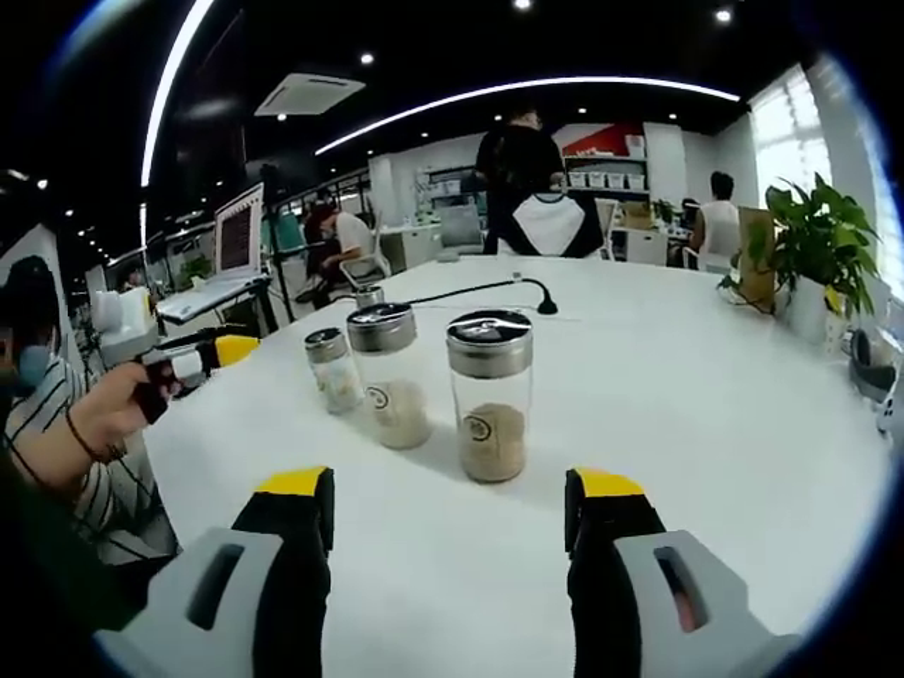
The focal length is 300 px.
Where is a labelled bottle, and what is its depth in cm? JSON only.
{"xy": [490, 394], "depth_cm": 17.4}
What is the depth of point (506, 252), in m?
1.213
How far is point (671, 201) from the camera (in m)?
3.211
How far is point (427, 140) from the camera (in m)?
5.016
